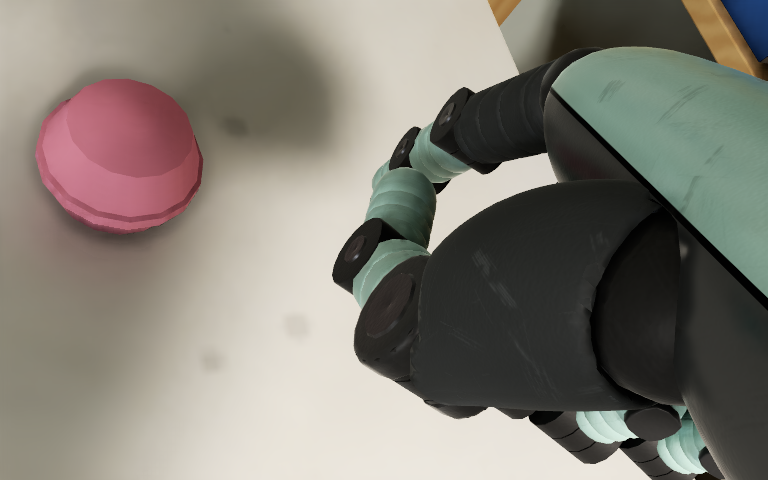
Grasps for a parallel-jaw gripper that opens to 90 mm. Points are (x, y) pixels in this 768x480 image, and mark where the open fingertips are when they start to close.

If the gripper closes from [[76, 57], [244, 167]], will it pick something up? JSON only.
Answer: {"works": false, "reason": "slips"}

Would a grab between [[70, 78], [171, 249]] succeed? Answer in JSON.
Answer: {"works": true}

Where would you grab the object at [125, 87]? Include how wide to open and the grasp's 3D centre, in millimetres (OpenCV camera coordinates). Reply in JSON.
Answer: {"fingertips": [[6, 133], [222, 197]], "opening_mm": 87, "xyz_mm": [-110, -30, 289]}

